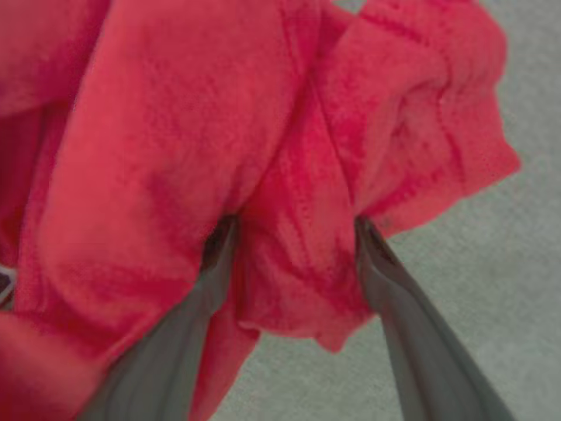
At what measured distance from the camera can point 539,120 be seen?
11.5 centimetres

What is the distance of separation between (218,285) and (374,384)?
107 millimetres

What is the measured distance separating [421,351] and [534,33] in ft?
0.446

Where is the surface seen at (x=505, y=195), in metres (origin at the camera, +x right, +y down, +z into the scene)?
(0.100, -0.007, 0.121)

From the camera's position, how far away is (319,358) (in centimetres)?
13.7

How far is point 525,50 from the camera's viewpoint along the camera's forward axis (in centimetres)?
10.9

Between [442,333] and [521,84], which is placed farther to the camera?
[521,84]

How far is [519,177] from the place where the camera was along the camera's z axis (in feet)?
0.392

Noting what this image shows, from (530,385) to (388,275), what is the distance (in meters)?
0.148

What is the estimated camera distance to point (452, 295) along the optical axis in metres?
0.130

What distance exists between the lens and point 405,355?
63 mm

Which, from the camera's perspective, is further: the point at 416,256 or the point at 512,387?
the point at 512,387

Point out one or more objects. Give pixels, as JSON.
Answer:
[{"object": "red fabric", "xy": [163, 145]}]

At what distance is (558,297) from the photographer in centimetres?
13.4

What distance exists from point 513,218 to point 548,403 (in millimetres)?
120

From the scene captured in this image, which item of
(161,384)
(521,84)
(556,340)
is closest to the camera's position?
(161,384)

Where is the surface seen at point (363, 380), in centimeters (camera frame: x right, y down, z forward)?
(4.2, 8.5, 14.0)

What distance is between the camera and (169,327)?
6.9 cm
